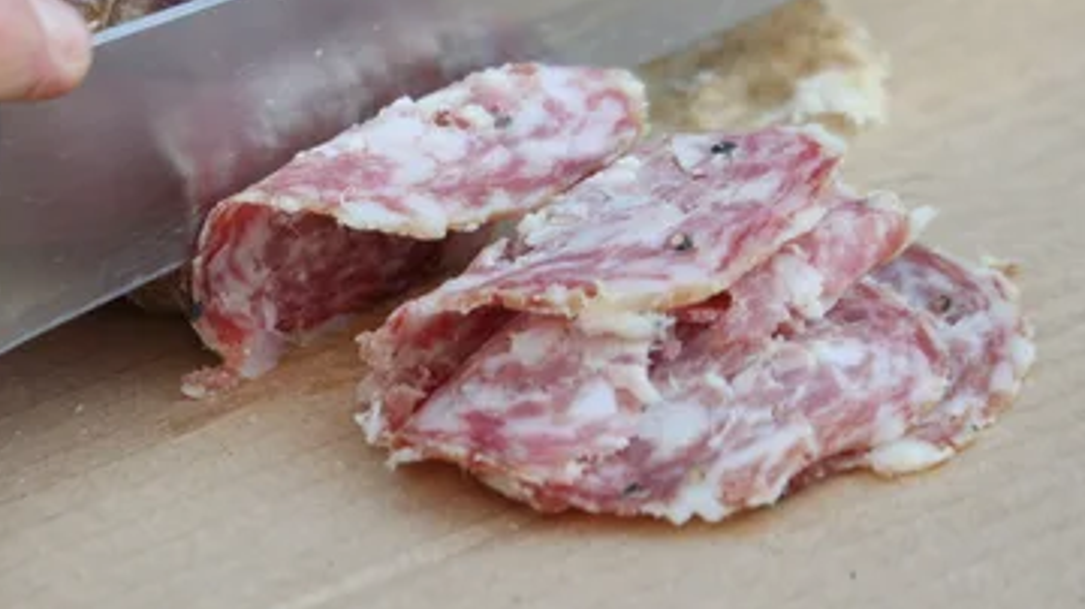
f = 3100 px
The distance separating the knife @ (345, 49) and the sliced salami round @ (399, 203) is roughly 1.3 in.
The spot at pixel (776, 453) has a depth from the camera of 17.7 in.
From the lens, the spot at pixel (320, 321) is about 19.8 in away.
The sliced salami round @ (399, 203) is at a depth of 18.8 in.
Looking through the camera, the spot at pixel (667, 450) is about 17.9 in away.
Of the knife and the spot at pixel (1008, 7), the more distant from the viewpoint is the spot at pixel (1008, 7).
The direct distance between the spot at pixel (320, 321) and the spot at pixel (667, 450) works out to 2.8 in.
